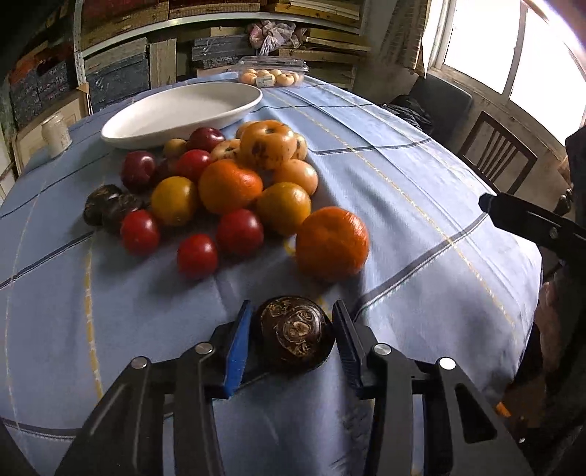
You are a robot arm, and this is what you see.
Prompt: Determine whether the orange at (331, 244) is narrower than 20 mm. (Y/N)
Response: N

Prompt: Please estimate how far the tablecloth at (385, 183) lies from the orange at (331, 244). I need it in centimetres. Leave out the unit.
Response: 14.5

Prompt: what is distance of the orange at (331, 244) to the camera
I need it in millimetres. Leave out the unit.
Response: 112

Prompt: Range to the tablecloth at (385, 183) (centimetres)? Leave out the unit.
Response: 21.7

